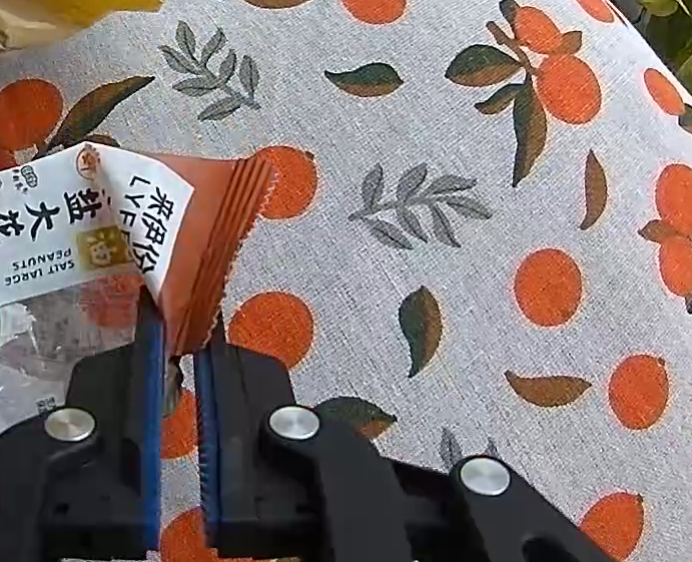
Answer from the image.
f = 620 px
Q1. Need depth of the surface at (4, 164) from the camera.
A1. 16.1 cm

Q2. Need depth of the surface at (142, 519) from the camera.
A2. 6.8 cm

Q3. Need depth of the surface at (317, 77) from the camera.
A3. 17.2 cm

Q4. Need depth of the surface at (544, 405) from the camera.
A4. 15.8 cm

Q5. Need depth of the surface at (522, 455) from the camera.
A5. 15.4 cm

Q6. Need depth of the surface at (108, 392) from the camera.
A6. 8.6 cm

